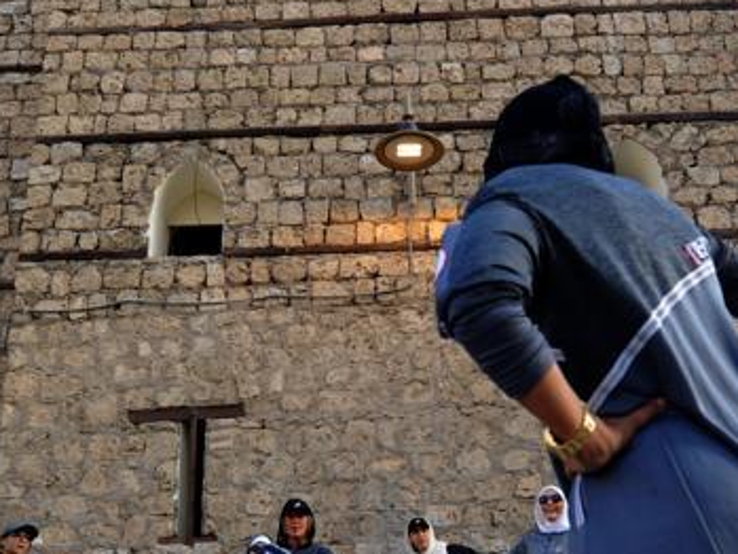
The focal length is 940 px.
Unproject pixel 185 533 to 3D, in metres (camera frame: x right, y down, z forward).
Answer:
(-1.45, 2.04, 7.44)

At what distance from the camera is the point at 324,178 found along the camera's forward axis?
337 inches

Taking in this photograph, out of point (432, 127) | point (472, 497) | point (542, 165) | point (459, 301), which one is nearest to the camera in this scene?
point (459, 301)

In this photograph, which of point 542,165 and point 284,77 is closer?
point 542,165

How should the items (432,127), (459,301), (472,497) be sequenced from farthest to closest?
(432,127) → (472,497) → (459,301)

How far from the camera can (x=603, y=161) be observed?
1842mm

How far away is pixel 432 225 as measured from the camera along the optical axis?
8.26 meters

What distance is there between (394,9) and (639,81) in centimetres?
246

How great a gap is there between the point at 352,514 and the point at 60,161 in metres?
4.24

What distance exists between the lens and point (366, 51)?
9.08m

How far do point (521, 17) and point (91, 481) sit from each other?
579cm

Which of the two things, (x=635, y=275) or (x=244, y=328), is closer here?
(x=635, y=275)

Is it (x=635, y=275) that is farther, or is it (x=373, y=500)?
(x=373, y=500)

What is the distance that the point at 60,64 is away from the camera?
9195 mm

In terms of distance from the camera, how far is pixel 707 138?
852 cm

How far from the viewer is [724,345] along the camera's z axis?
5.06ft

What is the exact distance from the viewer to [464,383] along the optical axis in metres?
7.73

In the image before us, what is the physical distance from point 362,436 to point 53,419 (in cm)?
257

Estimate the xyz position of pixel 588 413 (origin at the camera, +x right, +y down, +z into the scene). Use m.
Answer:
(0.33, 0.20, 1.39)

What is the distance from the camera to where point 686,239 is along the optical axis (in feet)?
5.39

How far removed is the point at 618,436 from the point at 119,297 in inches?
287

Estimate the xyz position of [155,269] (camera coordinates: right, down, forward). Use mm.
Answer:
(-1872, -63, 8316)

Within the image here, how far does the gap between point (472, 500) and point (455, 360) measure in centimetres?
114
